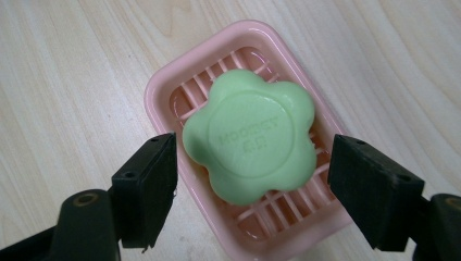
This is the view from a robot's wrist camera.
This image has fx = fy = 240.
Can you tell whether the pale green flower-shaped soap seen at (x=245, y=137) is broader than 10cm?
No
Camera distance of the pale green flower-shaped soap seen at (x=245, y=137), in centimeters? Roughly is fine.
11
